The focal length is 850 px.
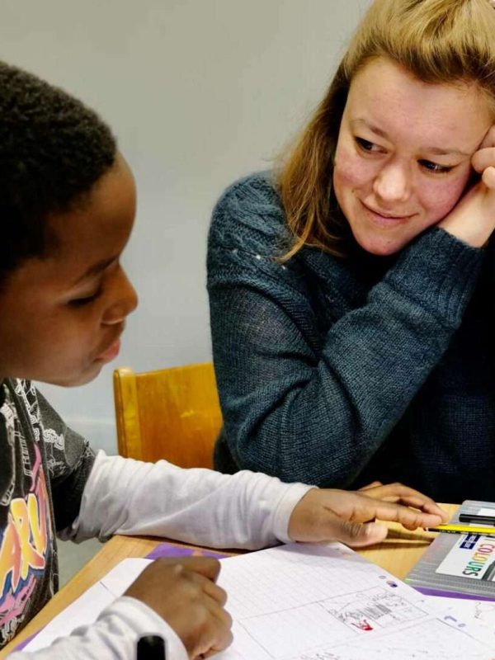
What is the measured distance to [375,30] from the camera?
3.51 feet

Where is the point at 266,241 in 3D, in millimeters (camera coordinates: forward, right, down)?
(1174, 26, -123)

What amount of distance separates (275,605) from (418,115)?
0.59m

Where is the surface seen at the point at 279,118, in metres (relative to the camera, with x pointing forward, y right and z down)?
(2.28, 0.09, -0.57)

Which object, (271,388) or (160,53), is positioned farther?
(160,53)

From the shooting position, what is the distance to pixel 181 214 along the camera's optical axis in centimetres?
240

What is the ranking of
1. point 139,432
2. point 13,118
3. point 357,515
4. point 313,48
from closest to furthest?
point 13,118 → point 357,515 → point 139,432 → point 313,48

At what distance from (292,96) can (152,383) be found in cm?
111

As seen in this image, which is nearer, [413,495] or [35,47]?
[413,495]

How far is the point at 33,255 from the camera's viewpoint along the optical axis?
61cm

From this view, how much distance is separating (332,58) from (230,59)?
0.27 metres

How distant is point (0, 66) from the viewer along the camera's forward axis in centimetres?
63

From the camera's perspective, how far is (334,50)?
2.21 metres

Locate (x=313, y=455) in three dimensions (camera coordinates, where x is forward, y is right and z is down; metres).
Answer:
(1.07, 0.08, 0.16)

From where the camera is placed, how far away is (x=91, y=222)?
621 millimetres

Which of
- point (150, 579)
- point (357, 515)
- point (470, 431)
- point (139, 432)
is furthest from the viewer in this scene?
point (139, 432)

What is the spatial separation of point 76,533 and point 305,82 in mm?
1539

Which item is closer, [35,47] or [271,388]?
[271,388]

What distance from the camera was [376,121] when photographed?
40.9 inches

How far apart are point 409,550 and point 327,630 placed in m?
0.22

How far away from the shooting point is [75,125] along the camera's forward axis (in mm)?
616

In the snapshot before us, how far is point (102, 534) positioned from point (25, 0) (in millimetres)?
1853

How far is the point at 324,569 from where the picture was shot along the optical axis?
86cm
